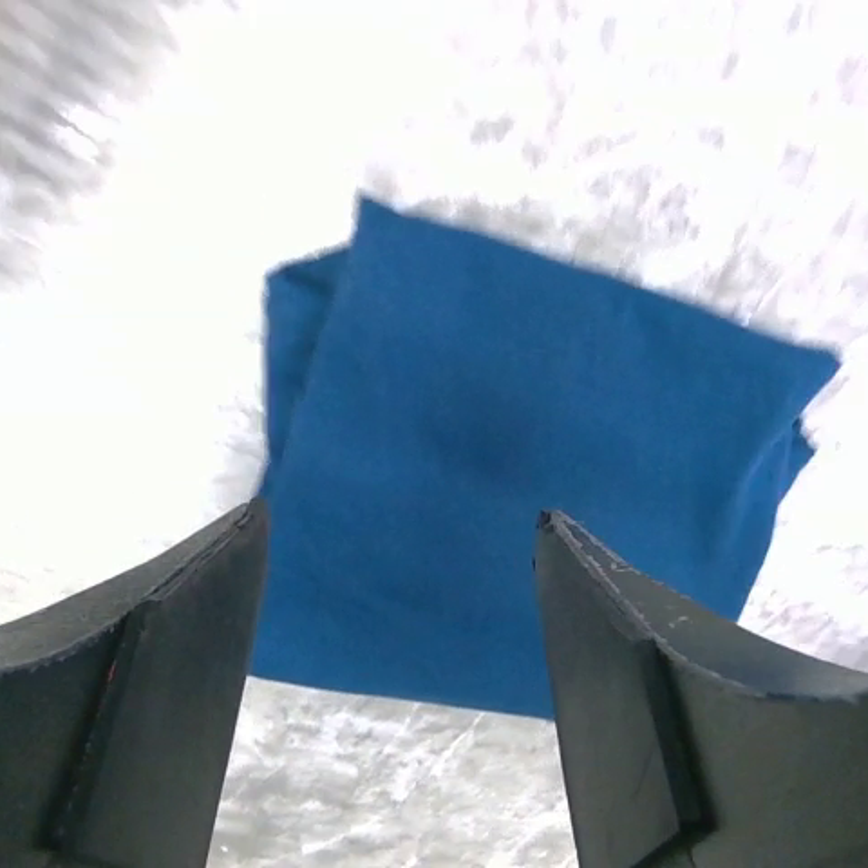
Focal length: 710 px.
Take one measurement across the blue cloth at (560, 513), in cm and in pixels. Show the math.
Real span ≈ 23.4 cm
Endpoints: (268, 424), (756, 573)
Apparent span = √((756 − 268)² + (573 − 424)²) = 510 px
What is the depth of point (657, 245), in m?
0.32
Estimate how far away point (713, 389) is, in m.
0.32
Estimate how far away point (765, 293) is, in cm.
33.5
